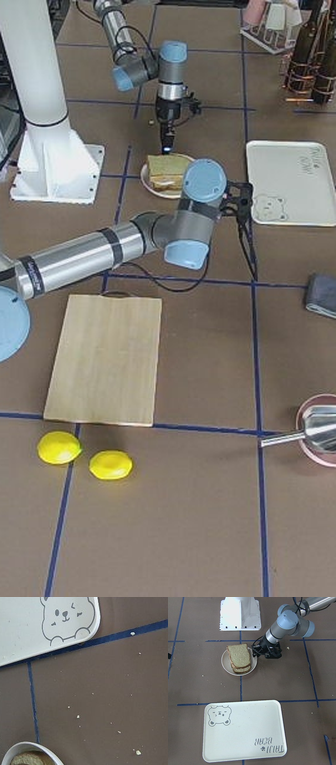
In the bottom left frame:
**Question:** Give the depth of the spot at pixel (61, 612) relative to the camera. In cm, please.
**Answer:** about 43.6cm

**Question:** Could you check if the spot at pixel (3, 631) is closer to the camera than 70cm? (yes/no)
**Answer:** yes

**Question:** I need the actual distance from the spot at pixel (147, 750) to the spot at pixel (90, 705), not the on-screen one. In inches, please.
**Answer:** about 4.3in

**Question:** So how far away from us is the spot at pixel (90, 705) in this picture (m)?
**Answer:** about 0.412m

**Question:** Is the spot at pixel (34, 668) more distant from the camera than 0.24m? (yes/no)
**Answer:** yes

